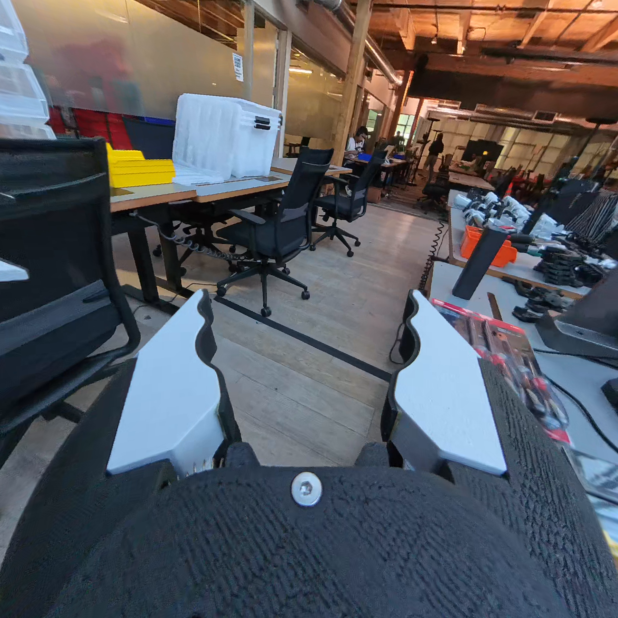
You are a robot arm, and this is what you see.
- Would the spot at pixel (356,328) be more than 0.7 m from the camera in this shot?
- Yep.
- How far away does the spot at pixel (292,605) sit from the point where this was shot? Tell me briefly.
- Maybe 0.04 m.
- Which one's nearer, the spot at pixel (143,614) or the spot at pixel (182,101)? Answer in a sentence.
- That would be the spot at pixel (143,614).
